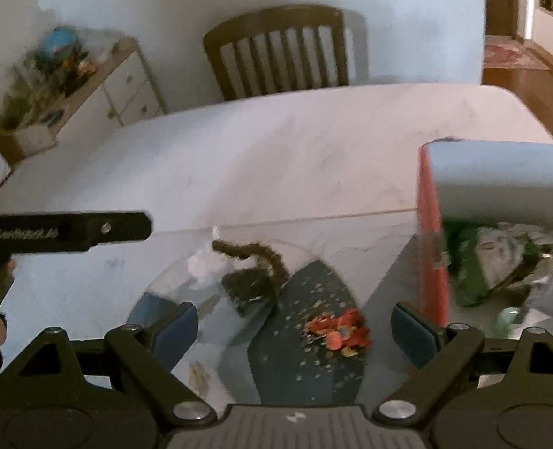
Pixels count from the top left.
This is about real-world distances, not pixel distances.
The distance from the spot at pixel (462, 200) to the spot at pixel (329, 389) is 0.20 metres.
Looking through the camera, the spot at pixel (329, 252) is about 0.34 metres away.
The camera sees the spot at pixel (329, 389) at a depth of 0.25 metres.
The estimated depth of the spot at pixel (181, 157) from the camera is 0.52 metres.
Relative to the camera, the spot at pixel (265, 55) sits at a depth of 1.05 metres.
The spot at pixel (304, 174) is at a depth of 0.43 metres.
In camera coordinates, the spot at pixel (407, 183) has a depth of 0.38 metres.
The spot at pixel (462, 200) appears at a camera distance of 0.28 metres.
